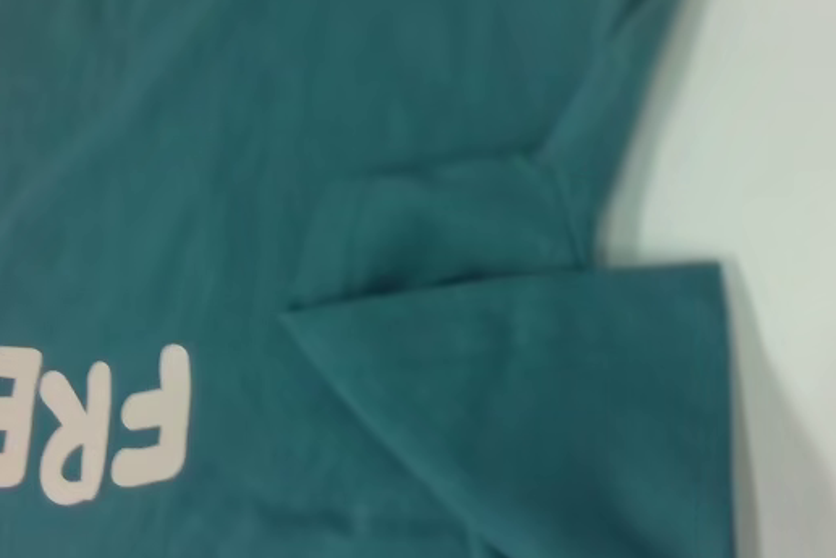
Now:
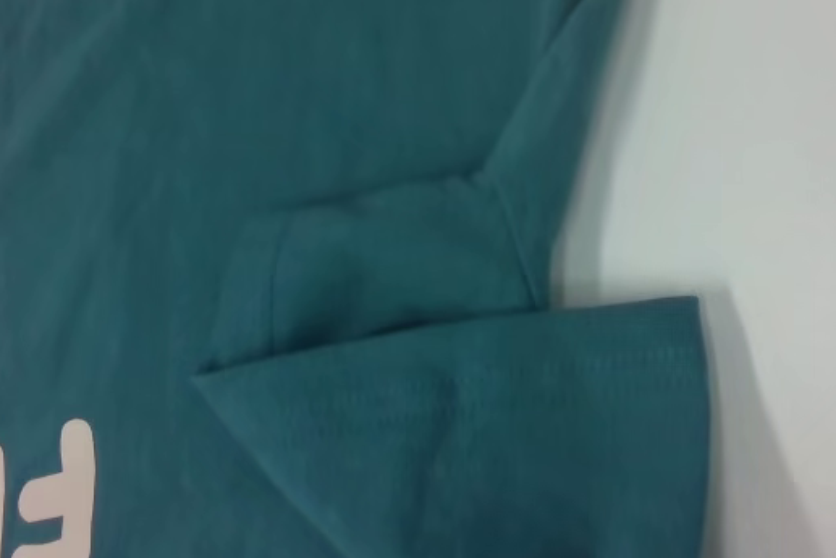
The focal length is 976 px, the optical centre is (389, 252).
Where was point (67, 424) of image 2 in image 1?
[165, 349]
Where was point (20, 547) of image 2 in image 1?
[122, 451]
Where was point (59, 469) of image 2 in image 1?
[158, 387]
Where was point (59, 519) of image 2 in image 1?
[157, 429]
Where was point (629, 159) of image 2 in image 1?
[670, 145]
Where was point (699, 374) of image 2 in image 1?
[717, 330]
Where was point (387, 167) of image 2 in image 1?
[457, 141]
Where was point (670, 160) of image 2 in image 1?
[705, 148]
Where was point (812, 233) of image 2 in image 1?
[822, 217]
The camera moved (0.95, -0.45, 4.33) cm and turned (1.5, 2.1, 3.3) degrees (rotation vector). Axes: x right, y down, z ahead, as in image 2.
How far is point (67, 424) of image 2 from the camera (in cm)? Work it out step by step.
Same point in image 1: (165, 349)
Lens distortion: small
With the camera's turn undone = (165, 349) rotated by (-1.5, -2.1, -3.3) degrees = (133, 390)
Shift in x = 133 - 67 = 66 px
Pixels from centre = 133 - 389 = -256 px
Depth = (focal length * move right - pixels from centre * move ahead) / shift = (976 * 0.95 - (-256) * 4.33) / 66 = (927.2 - (-1108.48)) / 66 = 2035.68 / 66 = 30.8 cm
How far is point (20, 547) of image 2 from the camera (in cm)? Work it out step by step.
Same point in image 1: (122, 451)
Lens distortion: small
With the camera's turn undone = (122, 451) rotated by (-1.5, -2.1, -3.3) degrees = (94, 496)
Shift in x = 94 - 20 = 74 px
Pixels from centre = 94 - 389 = -295 px
Depth = (focal length * move right - pixels from centre * move ahead) / shift = (976 * 0.95 - (-295) * 4.33) / 74 = (927.2 - (-1277.35)) / 74 = 2204.55 / 74 = 29.8 cm
